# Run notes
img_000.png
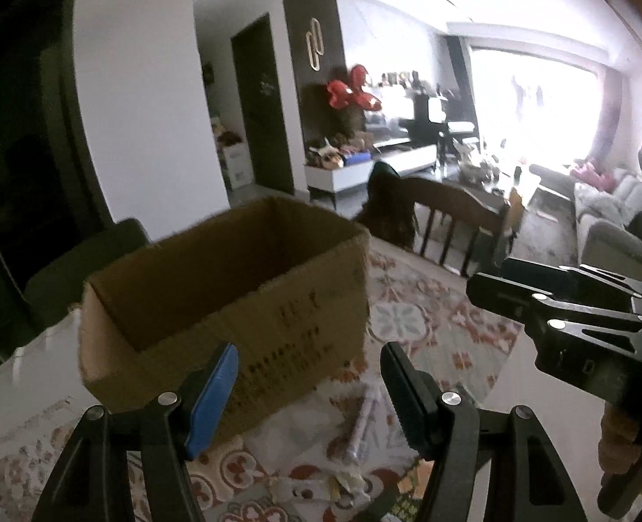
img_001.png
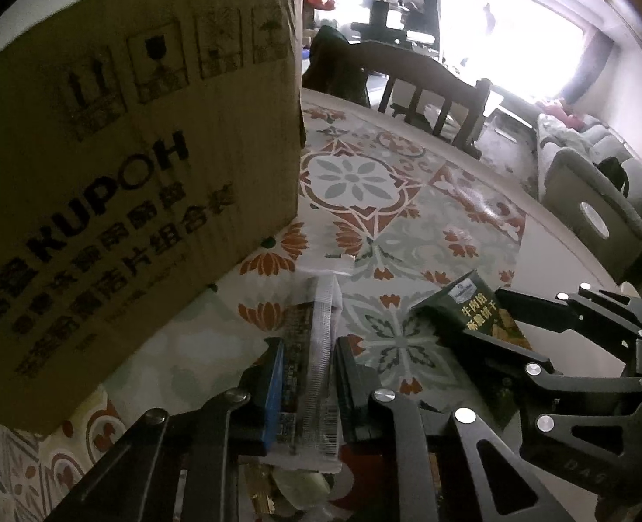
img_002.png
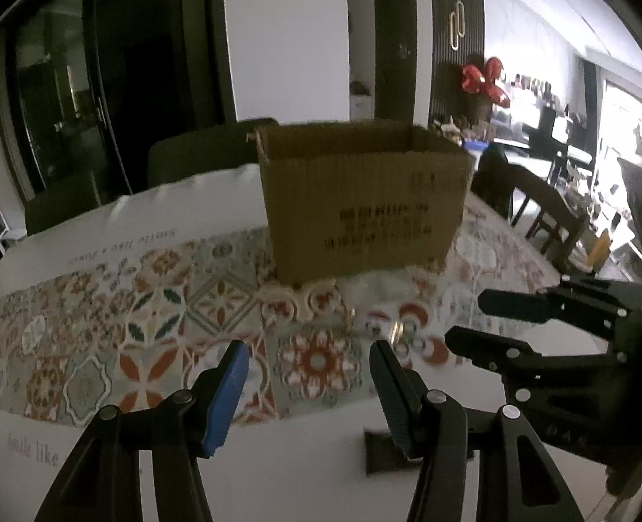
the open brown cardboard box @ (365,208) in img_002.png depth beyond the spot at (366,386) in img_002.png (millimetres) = 43
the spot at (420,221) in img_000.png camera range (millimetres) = 2092
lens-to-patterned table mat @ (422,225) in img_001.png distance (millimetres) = 182
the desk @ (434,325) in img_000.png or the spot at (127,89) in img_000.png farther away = spot at (127,89) in img_000.png
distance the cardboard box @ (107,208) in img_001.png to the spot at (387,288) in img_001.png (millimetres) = 140
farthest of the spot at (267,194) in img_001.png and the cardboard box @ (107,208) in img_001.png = spot at (267,194) in img_001.png
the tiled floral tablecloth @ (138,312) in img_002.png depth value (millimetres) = 276
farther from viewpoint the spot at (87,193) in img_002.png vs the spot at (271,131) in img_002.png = spot at (87,193) in img_002.png
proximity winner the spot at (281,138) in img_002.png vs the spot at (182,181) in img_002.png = spot at (281,138) in img_002.png
